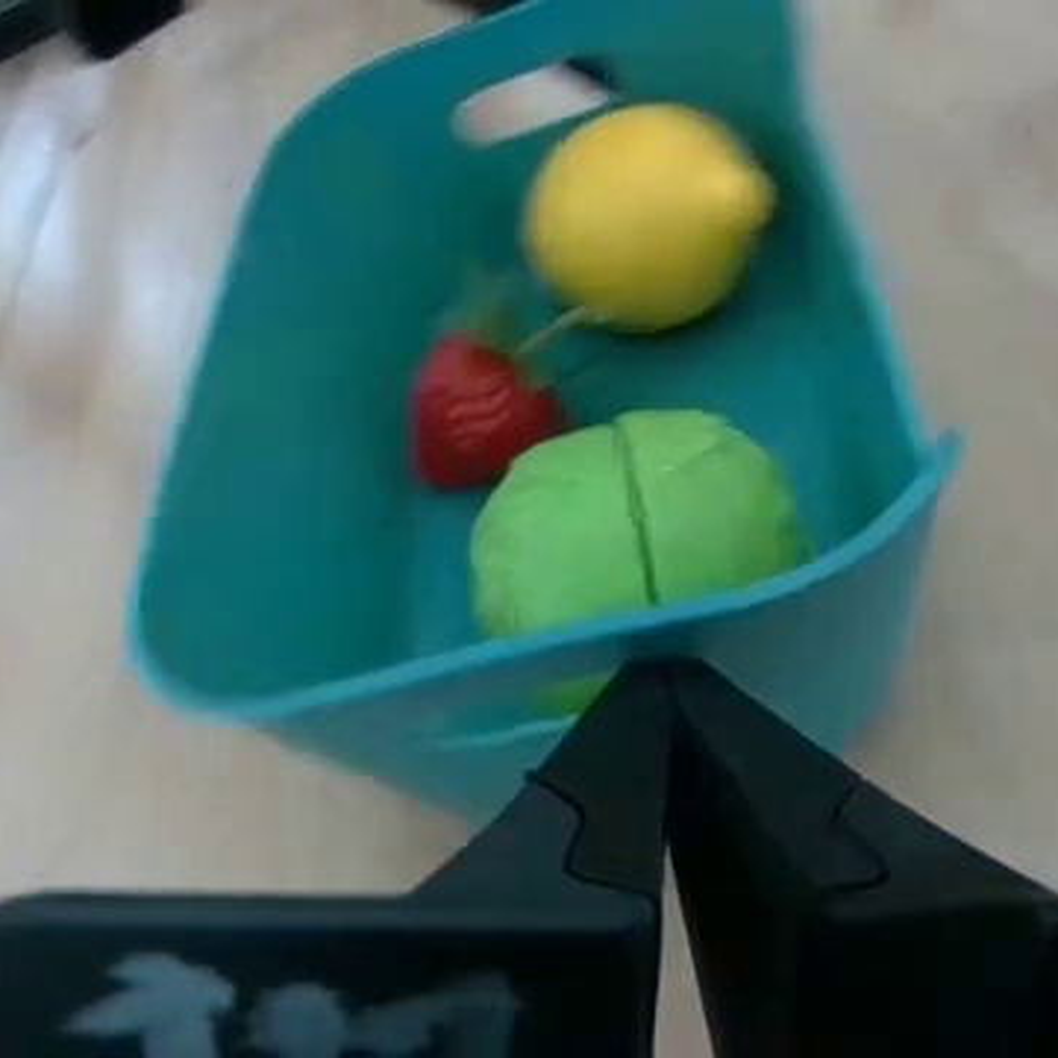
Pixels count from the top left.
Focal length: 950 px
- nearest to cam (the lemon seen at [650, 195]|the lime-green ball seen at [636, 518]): The lime-green ball
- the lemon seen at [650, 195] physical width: 4 centimetres
